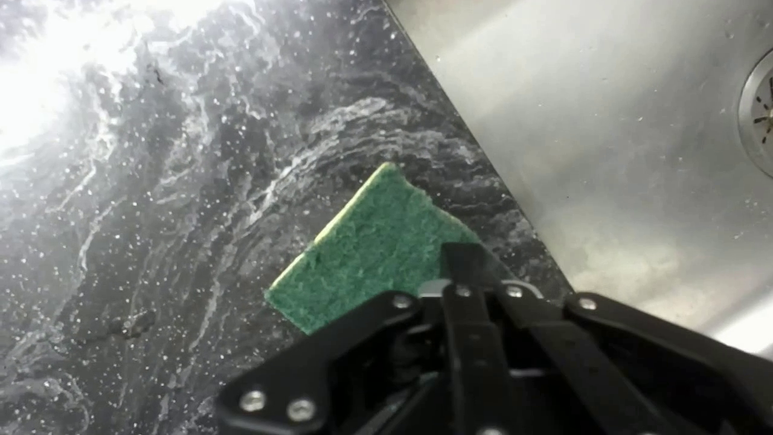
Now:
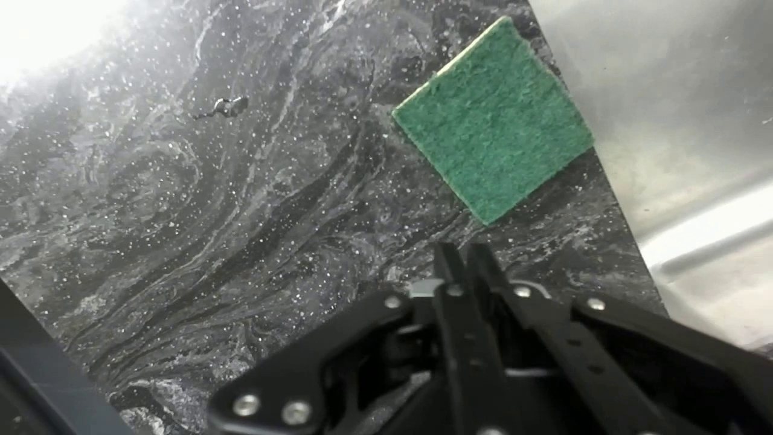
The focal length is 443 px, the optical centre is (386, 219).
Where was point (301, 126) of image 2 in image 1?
[228, 339]
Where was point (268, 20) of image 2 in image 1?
[177, 216]
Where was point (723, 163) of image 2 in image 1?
[705, 283]
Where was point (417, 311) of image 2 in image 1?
on the gripper
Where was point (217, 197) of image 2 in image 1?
out of view
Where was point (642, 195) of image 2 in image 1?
hidden
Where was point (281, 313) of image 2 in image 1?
out of view
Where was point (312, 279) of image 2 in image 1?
out of view
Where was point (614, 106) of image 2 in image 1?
[584, 234]
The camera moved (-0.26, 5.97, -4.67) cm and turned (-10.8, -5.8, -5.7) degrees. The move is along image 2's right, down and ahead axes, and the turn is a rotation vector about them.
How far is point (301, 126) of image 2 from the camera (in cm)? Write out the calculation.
Same point in image 1: (228, 339)
Lens distortion: small
With the camera's turn undone = (228, 339) rotated by (10.8, 5.8, 5.7) degrees = (274, 238)
Shift in y = 238 - 126 = 112 px
Pixels from centre = 238 - 219 = 19 px
Depth = (focal length * move down - pixels from centre * move ahead) / shift = (443 * 5.97 - 19 * (-4.67)) / 112 = (2644.71 - (-88.73)) / 112 = 2733.44 / 112 = 24.4 cm
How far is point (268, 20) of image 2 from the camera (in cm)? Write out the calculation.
Same point in image 1: (177, 216)
Lens distortion: small
With the camera's turn undone = (177, 216) rotated by (10.8, 5.8, 5.7) degrees = (231, 115)
Shift in y = 115 - 20 = 95 px
Pixels from centre = 115 - 219 = -104 px
Depth = (focal length * move down - pixels from centre * move ahead) / shift = (443 * 5.97 - (-104) * (-4.67)) / 95 = (2644.71 - 485.68) / 95 = 2159.03 / 95 = 22.7 cm
